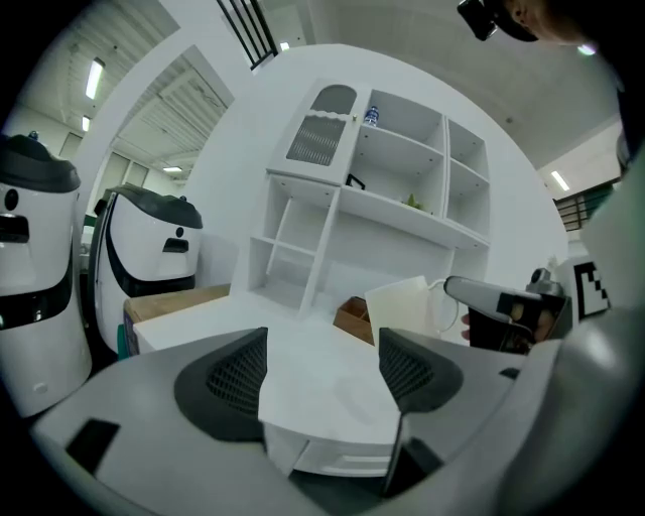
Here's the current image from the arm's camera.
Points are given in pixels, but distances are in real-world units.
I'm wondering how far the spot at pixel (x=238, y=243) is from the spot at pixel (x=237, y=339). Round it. about 98 centimetres
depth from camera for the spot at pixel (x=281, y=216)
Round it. about 72 centimetres
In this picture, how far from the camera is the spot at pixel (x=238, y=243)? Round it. about 89 centimetres
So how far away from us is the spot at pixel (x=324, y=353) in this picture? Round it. about 37 centimetres
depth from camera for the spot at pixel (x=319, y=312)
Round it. about 66 centimetres
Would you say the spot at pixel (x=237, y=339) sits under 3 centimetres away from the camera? nope
